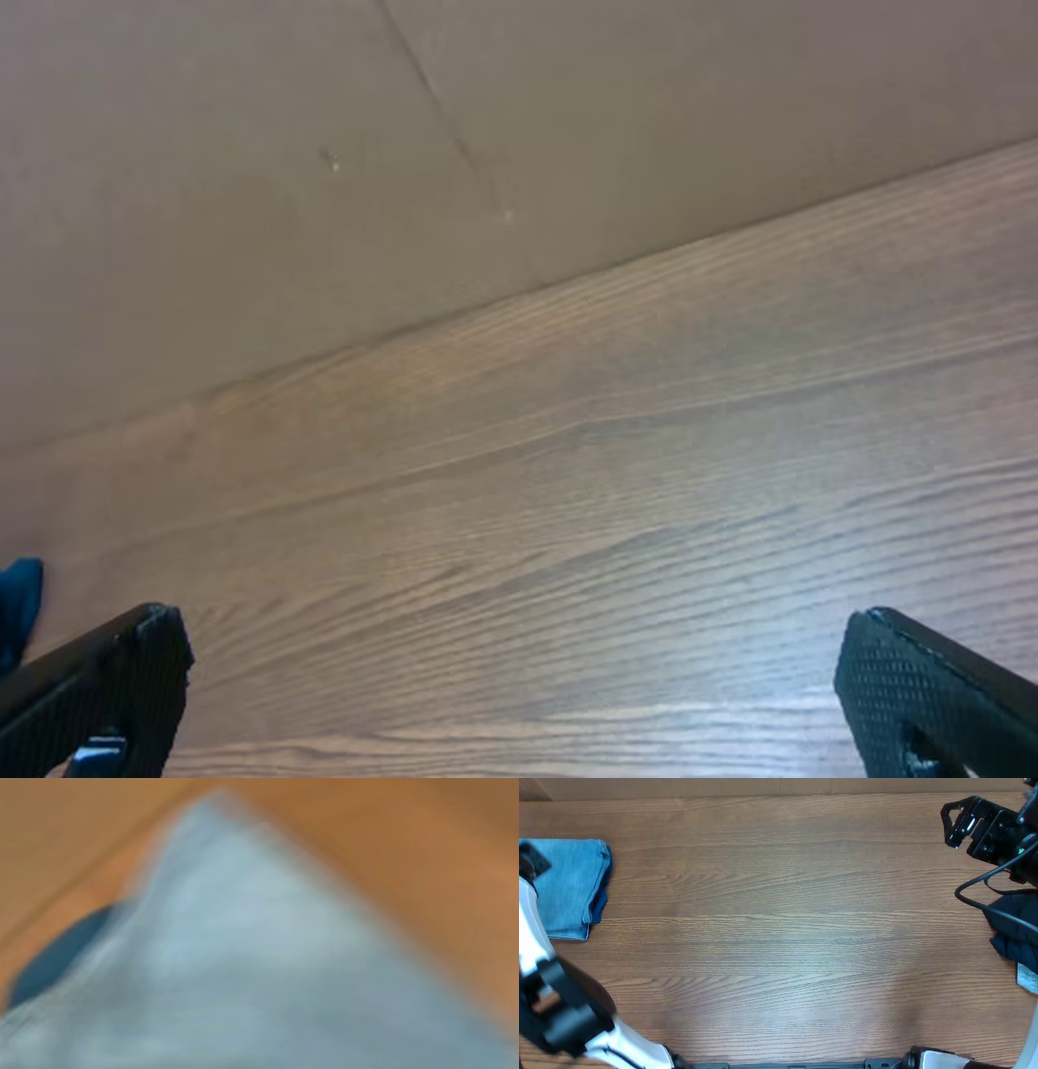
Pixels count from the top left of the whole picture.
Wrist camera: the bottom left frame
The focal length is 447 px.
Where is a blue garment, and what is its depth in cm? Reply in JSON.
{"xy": [53, 967], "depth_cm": 32.7}
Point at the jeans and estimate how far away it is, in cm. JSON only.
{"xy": [265, 1008], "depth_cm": 31.7}
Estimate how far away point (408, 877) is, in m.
0.363
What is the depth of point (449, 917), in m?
0.351
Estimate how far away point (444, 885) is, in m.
0.361
